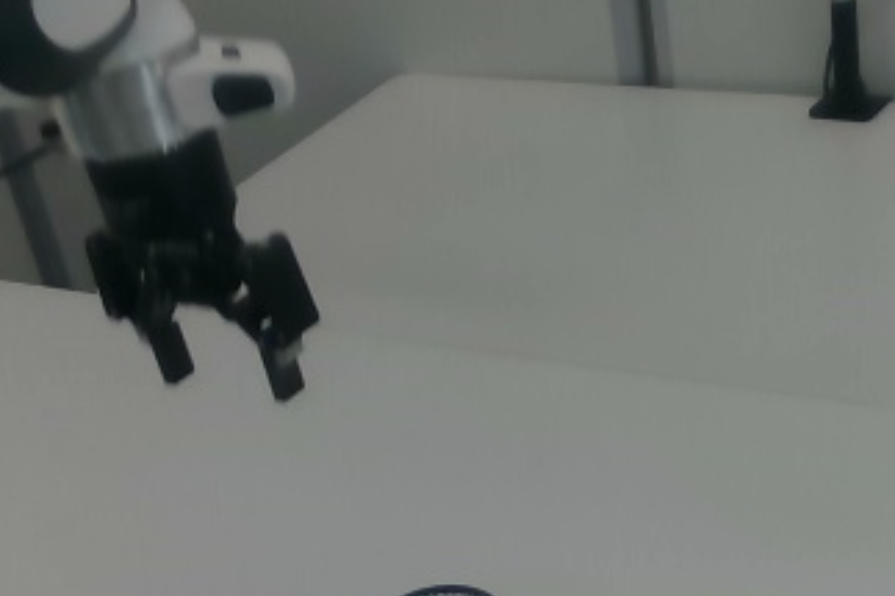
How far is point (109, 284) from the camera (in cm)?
102.7
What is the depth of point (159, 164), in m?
0.931
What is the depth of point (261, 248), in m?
0.952
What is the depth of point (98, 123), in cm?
90.5
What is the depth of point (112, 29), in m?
0.838
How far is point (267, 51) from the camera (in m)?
0.945
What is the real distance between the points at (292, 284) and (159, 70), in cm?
14.0
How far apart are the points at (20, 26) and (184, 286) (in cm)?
22.7
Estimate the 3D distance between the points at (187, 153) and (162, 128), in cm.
2.8
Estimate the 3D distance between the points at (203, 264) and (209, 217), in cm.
3.2
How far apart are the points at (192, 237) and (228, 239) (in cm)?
2.0
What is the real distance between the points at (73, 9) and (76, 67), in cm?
2.8
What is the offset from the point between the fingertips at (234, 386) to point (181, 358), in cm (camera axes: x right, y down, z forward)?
-3.7, -1.8, 1.9
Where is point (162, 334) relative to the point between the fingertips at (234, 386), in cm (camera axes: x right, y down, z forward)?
-4.5, -3.3, 0.2
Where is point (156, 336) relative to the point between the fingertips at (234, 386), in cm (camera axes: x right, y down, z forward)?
-4.8, -3.1, -0.2
